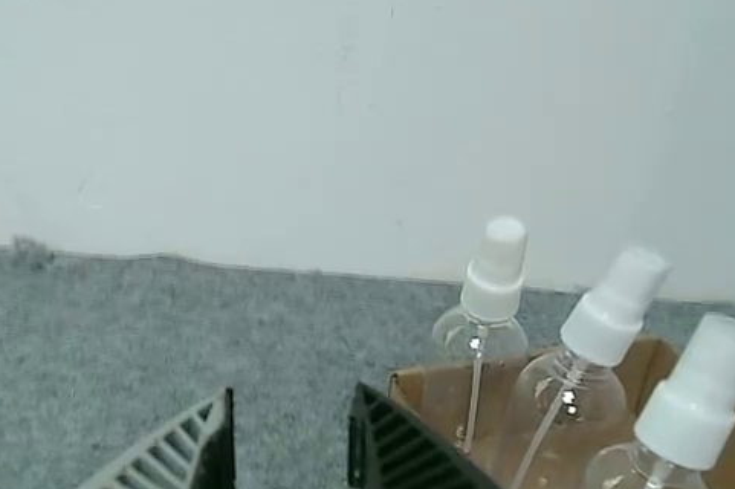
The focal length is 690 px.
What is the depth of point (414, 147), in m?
0.578
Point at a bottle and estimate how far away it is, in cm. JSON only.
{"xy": [566, 413], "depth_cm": 29.2}
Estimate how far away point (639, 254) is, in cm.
26.1
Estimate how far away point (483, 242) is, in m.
0.313
